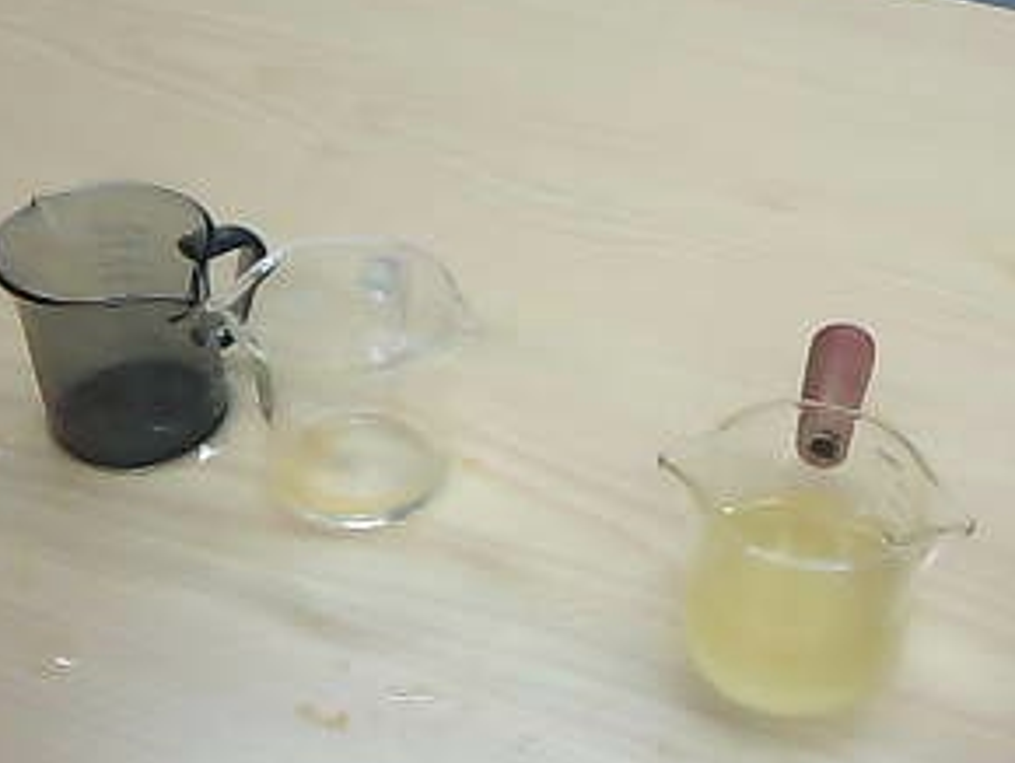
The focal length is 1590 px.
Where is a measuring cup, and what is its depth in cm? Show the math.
Pixel: (813, 551)
Opposite edges: (800, 400), (849, 704)
Size in pixels = √((849 − 800)² + (704 − 400)²) = 308 px
Actual size ≈ 8.1 cm
Distance = focal length × actual size / size in pixels = 1590 × 8.1 / 308 = 41.8 cm
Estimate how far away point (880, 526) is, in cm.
42.6
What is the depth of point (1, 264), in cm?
42.4
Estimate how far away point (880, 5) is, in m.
0.70
